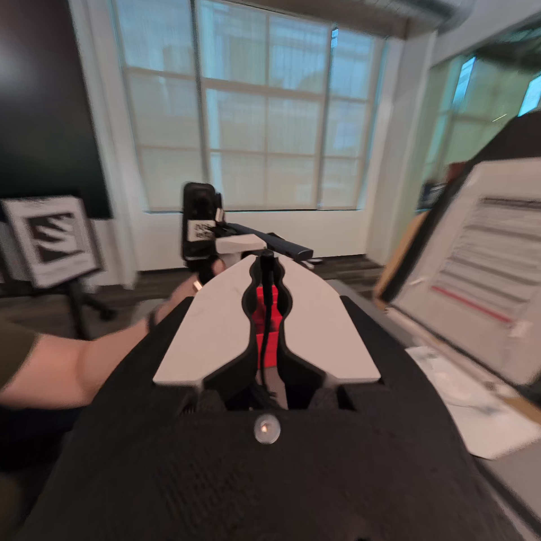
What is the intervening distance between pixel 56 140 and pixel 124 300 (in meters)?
1.503

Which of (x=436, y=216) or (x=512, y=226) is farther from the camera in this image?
(x=436, y=216)

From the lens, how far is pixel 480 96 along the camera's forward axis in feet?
11.263

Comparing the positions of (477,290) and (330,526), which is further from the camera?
(477,290)

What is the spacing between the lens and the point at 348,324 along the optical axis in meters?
0.082

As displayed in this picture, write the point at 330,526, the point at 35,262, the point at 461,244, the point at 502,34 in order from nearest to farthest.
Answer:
the point at 330,526 < the point at 461,244 < the point at 35,262 < the point at 502,34

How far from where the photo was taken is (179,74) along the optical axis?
235.3 centimetres

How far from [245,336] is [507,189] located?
1.575ft

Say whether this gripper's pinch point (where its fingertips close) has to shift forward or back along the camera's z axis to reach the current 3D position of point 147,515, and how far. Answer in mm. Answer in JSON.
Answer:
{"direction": "back", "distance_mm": 106}

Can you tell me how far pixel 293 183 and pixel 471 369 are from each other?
3071 mm

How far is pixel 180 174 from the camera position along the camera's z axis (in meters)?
2.665

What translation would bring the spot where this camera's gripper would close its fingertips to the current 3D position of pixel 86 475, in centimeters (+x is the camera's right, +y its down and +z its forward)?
(-3.7, 4.9, -9.8)

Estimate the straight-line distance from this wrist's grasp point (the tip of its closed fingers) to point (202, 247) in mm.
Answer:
135

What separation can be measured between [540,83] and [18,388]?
652.3cm

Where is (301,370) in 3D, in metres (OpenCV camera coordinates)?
(0.009, 0.030, 0.068)

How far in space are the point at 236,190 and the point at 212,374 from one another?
306.4 centimetres

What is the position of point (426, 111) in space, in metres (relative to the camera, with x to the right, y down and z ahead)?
(1.997, -2.033, 2.907)

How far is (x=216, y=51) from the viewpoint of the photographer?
7.789ft

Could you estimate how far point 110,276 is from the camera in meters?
2.517

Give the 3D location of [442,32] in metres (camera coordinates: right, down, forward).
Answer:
(1.865, -2.575, 2.457)

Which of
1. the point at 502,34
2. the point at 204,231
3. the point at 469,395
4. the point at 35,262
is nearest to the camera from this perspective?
the point at 204,231

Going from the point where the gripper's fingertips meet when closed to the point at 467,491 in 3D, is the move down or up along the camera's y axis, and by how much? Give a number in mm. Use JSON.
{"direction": "down", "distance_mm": 50}

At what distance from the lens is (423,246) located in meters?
0.450

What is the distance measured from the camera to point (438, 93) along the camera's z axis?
2784 millimetres

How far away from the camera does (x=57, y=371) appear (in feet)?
1.173

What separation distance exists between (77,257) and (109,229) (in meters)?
1.862

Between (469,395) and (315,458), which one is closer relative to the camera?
(315,458)
